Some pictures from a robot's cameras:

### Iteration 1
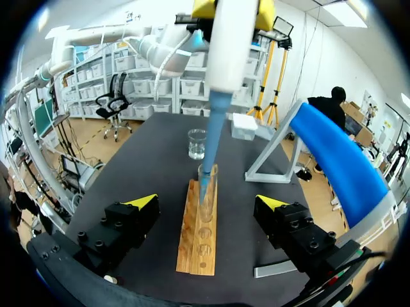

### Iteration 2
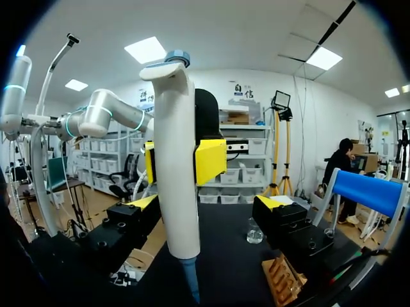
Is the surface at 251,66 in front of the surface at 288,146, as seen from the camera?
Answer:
no
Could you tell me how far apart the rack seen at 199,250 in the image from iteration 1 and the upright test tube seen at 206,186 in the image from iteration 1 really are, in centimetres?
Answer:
11.4
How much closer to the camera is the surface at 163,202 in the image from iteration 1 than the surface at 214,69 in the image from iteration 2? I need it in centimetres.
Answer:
206.2
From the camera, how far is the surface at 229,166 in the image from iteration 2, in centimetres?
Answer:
212.3
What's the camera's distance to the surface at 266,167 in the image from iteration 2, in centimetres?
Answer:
215.1
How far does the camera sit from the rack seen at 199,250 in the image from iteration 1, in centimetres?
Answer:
16.4
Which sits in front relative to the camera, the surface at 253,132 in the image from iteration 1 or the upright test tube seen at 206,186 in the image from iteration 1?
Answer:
upright test tube seen at 206,186 in the image from iteration 1
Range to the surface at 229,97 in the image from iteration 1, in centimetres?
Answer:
8.5
